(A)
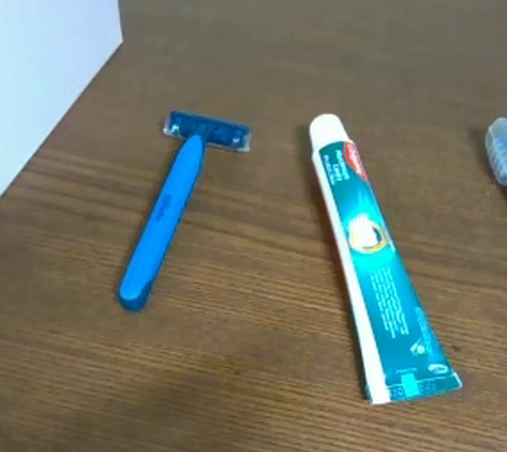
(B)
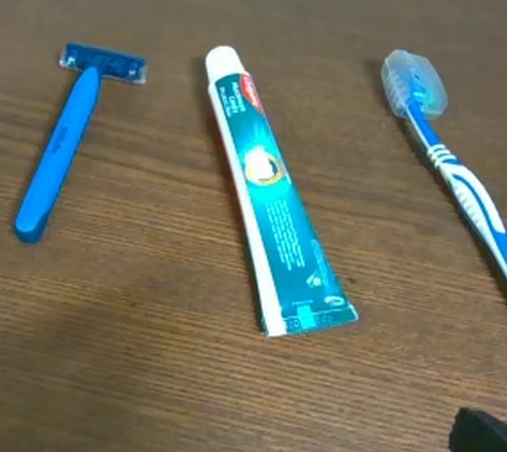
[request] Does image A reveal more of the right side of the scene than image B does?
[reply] no
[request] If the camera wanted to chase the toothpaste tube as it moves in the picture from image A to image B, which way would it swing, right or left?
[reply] left
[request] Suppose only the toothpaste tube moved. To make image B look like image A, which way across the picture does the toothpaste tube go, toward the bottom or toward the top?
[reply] toward the bottom
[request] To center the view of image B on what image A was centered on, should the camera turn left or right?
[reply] left
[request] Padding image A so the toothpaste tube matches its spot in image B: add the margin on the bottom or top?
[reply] bottom
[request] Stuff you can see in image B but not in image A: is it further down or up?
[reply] down
